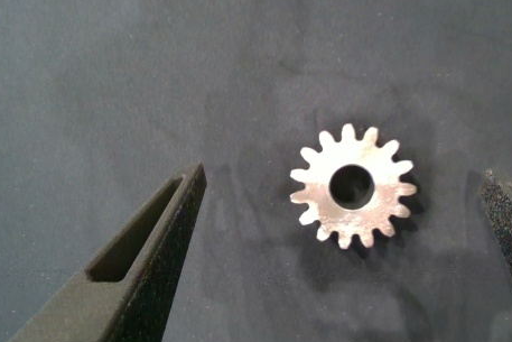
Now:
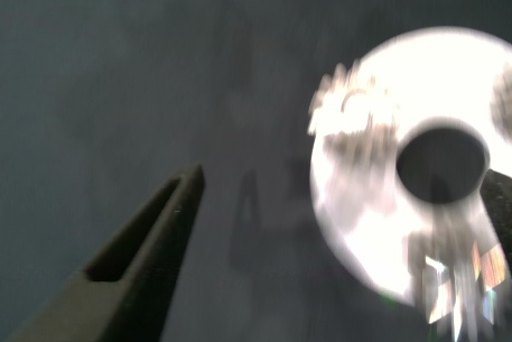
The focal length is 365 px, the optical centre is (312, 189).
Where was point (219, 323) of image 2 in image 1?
[379, 340]
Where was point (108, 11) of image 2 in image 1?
out of view
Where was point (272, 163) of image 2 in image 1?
[499, 137]
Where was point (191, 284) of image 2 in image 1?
[352, 284]
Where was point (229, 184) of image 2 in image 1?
[432, 157]
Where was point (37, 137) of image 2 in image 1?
[176, 53]
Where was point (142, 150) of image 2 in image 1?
[320, 93]
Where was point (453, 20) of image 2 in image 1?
out of view
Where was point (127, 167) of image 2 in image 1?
[294, 113]
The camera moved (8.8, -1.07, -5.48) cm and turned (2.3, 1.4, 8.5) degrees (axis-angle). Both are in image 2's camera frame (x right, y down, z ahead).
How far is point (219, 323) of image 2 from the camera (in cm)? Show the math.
Same point in image 1: (379, 340)
Lens distortion: small
Corrected for the turn = (379, 340) rotated by (-2.3, -1.4, -8.5) degrees = (394, 345)
Disparity in x = 394 - 219 = 175 px
Pixels from centre = 394 - 312 = 82 px
Depth = (focal length × move right - pixels from centre × move ahead) / disparity = (365 × 8.8 - 82 × (-5.48)) / 175 = (3212 - (-449.36)) / 175 = 3661.36 / 175 = 20.9 cm
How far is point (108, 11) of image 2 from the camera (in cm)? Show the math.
Same point in image 1: out of view, so can't triangulate
Depth by eye ≈ 19.5 cm
